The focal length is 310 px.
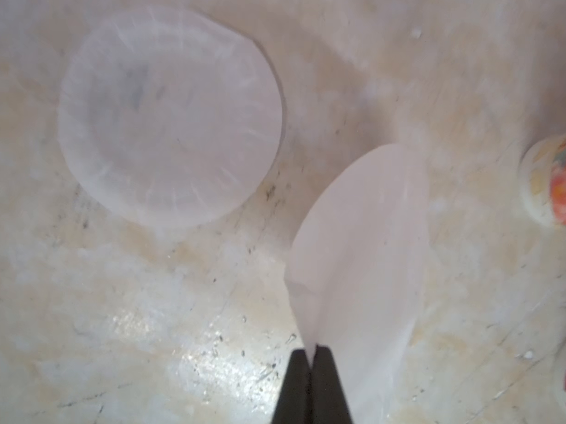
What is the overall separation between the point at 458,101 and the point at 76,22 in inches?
9.38

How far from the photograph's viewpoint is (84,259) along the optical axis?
0.605 feet

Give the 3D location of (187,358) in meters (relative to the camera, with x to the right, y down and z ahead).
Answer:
(-0.054, 0.079, 0.192)

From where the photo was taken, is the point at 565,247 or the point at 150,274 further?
the point at 565,247

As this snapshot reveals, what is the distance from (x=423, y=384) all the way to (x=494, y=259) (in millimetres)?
92

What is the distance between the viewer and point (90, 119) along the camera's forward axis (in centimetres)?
17.6

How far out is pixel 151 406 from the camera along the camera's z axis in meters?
0.19

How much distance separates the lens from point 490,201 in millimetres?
204

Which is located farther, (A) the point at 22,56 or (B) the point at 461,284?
(B) the point at 461,284

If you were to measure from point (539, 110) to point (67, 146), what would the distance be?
0.990ft

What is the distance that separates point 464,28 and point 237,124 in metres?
0.17

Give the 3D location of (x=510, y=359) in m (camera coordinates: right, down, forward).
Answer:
(0.158, 0.096, 0.210)

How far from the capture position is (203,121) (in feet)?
0.60

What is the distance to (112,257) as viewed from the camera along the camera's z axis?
0.18 m

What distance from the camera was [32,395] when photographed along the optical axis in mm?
185

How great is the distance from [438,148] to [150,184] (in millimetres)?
182

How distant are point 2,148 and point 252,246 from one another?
0.14 m

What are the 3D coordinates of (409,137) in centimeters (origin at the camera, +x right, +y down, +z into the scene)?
(8.4, -4.6, 19.7)

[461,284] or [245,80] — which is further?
[461,284]

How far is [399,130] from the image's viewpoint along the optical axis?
196 millimetres

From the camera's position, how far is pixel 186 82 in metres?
0.18
